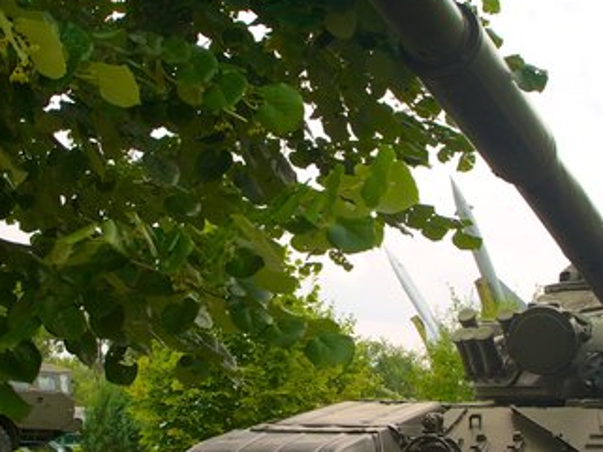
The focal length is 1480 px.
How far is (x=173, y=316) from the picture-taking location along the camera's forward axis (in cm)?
310

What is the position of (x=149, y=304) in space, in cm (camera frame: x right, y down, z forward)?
(-34, 18, 331)

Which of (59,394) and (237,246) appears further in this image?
(59,394)

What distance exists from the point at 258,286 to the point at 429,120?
249 cm

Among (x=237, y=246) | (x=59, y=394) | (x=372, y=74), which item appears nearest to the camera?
(x=237, y=246)

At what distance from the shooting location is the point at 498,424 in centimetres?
785

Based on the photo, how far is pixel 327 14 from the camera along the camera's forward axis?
438 centimetres

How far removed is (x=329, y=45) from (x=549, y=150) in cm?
113

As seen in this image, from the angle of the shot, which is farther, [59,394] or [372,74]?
[59,394]

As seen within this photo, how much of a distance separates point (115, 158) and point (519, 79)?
1555mm

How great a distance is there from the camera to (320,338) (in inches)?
120

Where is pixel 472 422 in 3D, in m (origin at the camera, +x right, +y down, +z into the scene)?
(0.91, 1.05, 7.93)

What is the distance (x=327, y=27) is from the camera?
4399mm

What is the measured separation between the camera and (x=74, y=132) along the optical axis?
3929mm

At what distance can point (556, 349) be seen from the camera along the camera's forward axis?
795 centimetres

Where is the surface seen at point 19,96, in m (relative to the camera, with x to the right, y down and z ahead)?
(-0.65, -0.30, 3.39)

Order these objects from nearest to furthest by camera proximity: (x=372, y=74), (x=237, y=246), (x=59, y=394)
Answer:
(x=237, y=246)
(x=372, y=74)
(x=59, y=394)

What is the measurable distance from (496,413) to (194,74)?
5.07 meters

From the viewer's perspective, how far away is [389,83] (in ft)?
16.2

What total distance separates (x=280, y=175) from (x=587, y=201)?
2.13 metres

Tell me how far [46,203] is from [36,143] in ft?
0.56

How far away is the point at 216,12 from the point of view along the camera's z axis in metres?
4.59
